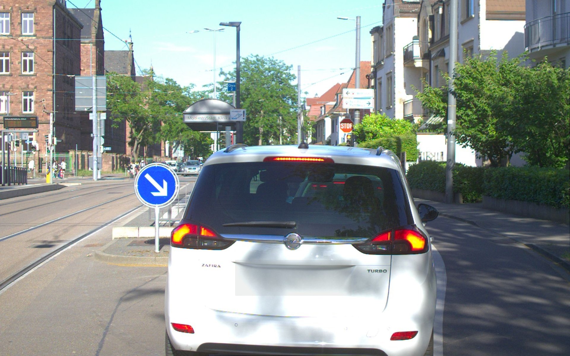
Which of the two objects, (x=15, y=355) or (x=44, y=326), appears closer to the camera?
(x=15, y=355)

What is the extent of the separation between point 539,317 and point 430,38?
188 feet

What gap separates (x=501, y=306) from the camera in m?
11.2

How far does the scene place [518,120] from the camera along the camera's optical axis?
1169 inches

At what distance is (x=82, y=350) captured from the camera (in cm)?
812

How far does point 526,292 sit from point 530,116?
18.4 m

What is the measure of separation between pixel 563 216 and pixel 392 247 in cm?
1923

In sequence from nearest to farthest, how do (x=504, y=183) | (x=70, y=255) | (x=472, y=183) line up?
(x=70, y=255) < (x=504, y=183) < (x=472, y=183)

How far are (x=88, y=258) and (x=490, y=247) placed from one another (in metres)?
7.53

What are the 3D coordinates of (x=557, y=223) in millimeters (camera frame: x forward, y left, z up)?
(24152, -6511, -1154)

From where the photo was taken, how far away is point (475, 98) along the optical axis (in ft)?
113

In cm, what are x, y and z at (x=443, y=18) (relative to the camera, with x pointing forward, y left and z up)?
(6345, -997, 969)

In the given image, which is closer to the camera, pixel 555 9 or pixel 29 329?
pixel 29 329

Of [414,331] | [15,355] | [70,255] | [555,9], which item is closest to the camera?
[414,331]

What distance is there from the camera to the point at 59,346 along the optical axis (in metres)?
8.38

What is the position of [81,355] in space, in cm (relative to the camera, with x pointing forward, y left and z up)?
(787, 156, -139)

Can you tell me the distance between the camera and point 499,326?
990cm

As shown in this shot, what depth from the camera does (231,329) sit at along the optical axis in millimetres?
6219

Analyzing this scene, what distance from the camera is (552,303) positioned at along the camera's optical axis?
38.0 feet

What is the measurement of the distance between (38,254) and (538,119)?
57.2 ft

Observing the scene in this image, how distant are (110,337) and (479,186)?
2657 cm

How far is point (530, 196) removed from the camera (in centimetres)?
2699

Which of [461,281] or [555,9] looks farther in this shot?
[555,9]
